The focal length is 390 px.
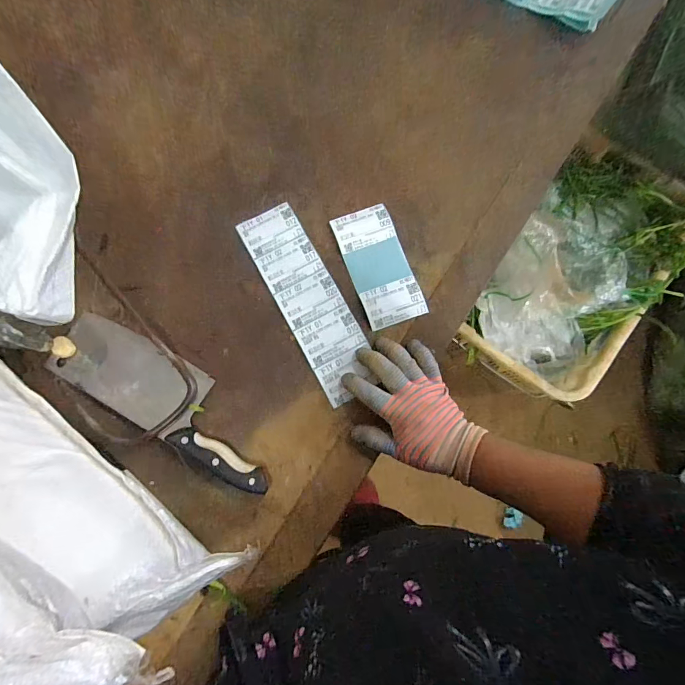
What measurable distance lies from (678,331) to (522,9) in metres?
1.127

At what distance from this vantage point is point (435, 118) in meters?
0.525

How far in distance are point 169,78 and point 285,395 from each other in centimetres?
46.2

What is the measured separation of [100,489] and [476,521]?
103.2 cm

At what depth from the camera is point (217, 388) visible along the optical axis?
445 mm

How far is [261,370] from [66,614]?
0.267m

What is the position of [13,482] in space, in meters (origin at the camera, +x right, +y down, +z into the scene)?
(-0.261, 0.111, 0.307)

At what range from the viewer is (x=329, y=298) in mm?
465

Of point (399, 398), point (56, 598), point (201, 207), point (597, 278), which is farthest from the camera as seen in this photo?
point (597, 278)

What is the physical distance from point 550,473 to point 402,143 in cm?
43.0

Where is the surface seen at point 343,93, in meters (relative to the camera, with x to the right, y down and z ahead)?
(0.001, -0.340, 0.529)

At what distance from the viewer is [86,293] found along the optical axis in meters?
0.460

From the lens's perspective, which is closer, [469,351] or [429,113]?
[429,113]

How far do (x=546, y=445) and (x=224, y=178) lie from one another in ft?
4.123

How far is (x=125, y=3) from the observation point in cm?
55.9

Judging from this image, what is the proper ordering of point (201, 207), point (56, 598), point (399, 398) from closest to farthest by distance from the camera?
point (56, 598), point (399, 398), point (201, 207)

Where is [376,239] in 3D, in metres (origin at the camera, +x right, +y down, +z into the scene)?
(0.042, -0.126, 0.477)

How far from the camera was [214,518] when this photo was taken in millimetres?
425

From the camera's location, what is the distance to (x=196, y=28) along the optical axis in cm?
54.8

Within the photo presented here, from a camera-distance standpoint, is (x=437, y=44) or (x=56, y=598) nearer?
(x=56, y=598)

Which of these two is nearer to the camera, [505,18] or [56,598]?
[56,598]

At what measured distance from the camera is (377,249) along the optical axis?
477 mm

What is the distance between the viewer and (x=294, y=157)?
0.502m
